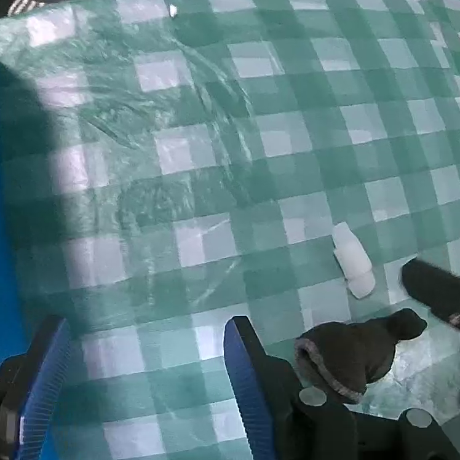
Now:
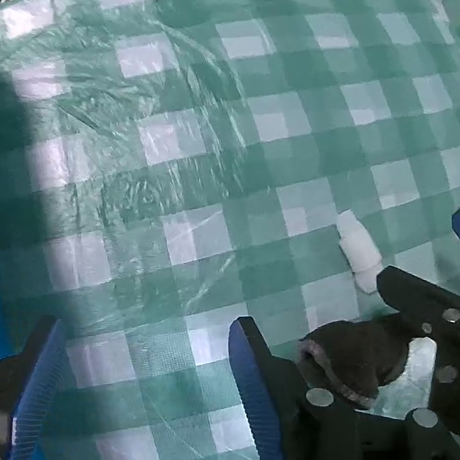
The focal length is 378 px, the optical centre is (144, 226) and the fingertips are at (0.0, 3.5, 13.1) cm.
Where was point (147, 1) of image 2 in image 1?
[165, 19]
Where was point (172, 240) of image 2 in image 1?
[182, 244]
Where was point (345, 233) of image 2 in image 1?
[340, 243]
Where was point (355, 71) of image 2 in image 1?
[356, 93]
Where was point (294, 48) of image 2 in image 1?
[300, 70]
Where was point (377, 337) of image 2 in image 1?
[372, 337]
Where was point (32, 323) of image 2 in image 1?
[37, 323]
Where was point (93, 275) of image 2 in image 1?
[108, 274]
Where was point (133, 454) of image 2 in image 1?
[139, 442]
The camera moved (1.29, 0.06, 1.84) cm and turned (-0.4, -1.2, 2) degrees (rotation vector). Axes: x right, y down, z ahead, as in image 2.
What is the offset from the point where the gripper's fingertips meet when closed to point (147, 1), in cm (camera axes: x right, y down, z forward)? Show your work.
Same point in image 1: (165, 19)
Lens distortion: significant, but it mostly cancels in the depth
Without the rotation = (165, 19) rotated by (0.4, 1.2, -2) degrees = (166, 15)
Disparity in x = 166 - 147 = 19 px
Pixels from centre = 166 - 144 = 22 px
Depth = (focal length * move right - pixels from centre * move ahead) / disparity = (378 * 1.29 - 22 * 1.84) / 19 = (487.62 - 40.48) / 19 = 447.14 / 19 = 23.5 cm
Right of the camera: about 0.2 cm
Down from the camera: about -16.0 cm
Offset = (right, down, depth) - fingertips = (0.2, -16.0, 23.5) - (0.0, 3.5, 13.1) = (0.2, -19.5, 10.4) cm
Would closing now pinch that exact spot? no
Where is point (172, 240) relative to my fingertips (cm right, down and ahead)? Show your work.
Same point in image 1: (182, 244)
Lens distortion: small
Without the rotation = (182, 244) rotated by (0.4, 1.2, -2) degrees = (191, 240)
Disparity in x = 191 - 172 = 19 px
Pixels from centre = 191 - 144 = 47 px
Depth = (focal length * move right - pixels from centre * move ahead) / disparity = (378 * 1.29 - 47 * 1.84) / 19 = (487.62 - 86.48) / 19 = 401.14 / 19 = 21.1 cm
Right of the camera = (x - centre x) * depth / focal length = (172 - 144) * 21.1 / 378 = 1.6 cm
Down from the camera = (y - centre y) * depth / focal length = (240 - 226) * 21.1 / 378 = 0.8 cm
Offset = (right, down, depth) - fingertips = (1.6, 0.8, 21.1) - (0.0, 3.5, 13.1) = (1.6, -2.7, 8.0) cm
Would closing now pinch that exact spot? no
